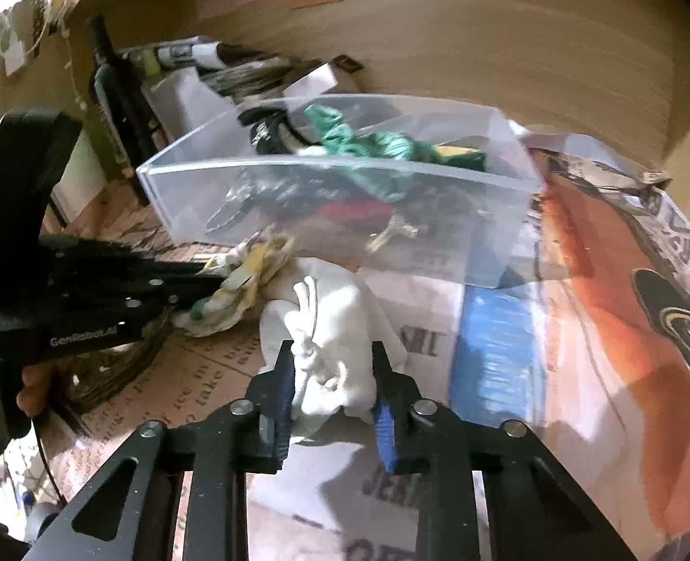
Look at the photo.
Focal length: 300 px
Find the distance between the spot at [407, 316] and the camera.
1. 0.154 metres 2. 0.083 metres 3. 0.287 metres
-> 1
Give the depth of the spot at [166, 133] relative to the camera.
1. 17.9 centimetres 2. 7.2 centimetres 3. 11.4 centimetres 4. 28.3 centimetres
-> 4
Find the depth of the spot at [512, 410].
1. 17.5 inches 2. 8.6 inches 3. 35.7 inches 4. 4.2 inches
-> 4
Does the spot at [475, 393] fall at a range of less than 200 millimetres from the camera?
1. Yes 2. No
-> 1
